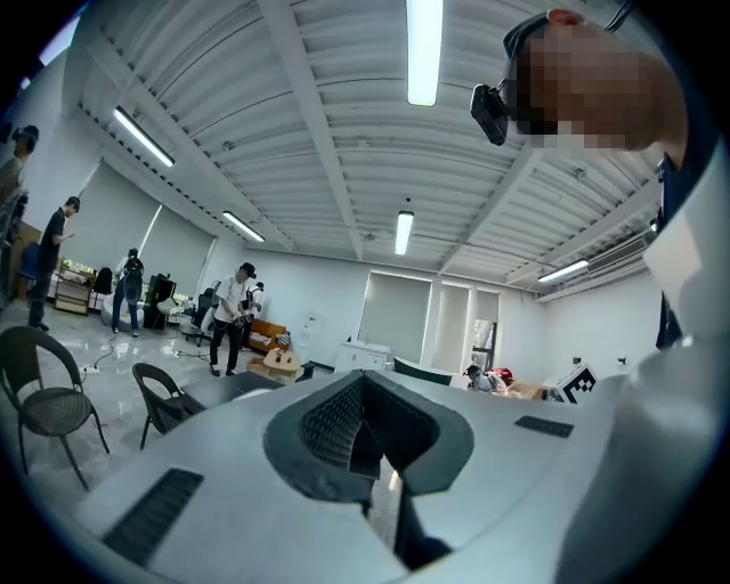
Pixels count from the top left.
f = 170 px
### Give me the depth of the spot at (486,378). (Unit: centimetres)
247.0

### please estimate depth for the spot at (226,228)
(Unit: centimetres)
400.8

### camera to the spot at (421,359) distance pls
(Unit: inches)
147.2

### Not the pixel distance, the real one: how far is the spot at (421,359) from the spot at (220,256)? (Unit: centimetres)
599.2

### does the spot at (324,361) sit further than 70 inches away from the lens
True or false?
True

